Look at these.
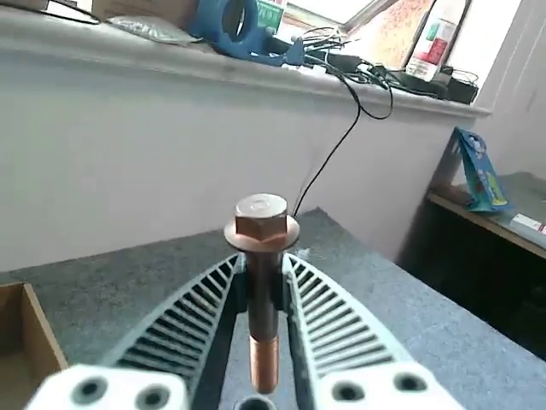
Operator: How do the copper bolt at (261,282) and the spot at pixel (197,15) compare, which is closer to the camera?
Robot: The copper bolt at (261,282).
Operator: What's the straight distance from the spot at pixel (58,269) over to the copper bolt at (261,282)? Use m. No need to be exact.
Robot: Approximately 0.39 m.
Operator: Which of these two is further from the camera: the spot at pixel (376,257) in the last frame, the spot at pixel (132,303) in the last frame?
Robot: The spot at pixel (376,257) in the last frame.
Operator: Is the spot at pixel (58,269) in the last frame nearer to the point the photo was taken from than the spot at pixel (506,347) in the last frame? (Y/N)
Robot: Y.
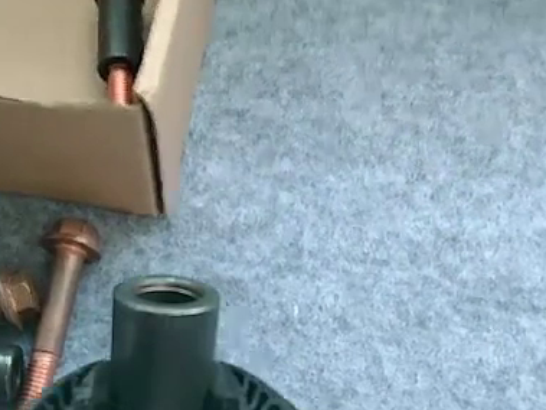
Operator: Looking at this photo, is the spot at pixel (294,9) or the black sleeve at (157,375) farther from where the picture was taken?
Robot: The spot at pixel (294,9).
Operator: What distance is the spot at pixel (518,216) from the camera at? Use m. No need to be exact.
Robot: Approximately 0.24 m.
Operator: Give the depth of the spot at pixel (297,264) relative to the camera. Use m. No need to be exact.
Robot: Approximately 0.23 m.
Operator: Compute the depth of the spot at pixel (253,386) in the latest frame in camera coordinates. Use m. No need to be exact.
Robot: Approximately 0.12 m.
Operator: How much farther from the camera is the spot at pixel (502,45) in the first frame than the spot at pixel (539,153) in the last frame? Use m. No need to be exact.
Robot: 0.69 m.
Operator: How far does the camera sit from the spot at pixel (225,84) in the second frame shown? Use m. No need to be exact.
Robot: Approximately 0.26 m.
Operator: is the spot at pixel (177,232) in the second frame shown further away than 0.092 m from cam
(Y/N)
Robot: Y.
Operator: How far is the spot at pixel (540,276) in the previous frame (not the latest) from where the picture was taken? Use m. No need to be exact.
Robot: Approximately 1.10 m.
